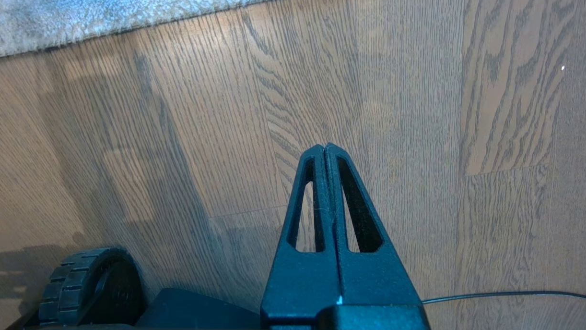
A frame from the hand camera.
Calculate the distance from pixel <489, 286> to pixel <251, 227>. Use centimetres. roughly 41.4 centimetres
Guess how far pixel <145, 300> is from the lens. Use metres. It's roughly 0.539 metres from the lens.
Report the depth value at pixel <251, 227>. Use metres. Looks like 0.478 metres.
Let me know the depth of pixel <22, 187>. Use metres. The depth is 0.463 metres.
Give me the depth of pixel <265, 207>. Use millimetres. 463 millimetres or so.
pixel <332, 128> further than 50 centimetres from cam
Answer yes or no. No.
